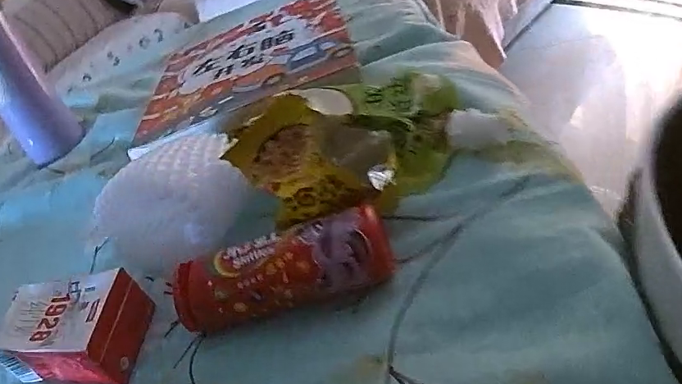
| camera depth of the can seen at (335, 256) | 7.6 inches |
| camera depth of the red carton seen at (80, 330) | 8.4 inches |
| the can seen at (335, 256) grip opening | 1.2 inches |
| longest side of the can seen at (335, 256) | 3.6 inches |
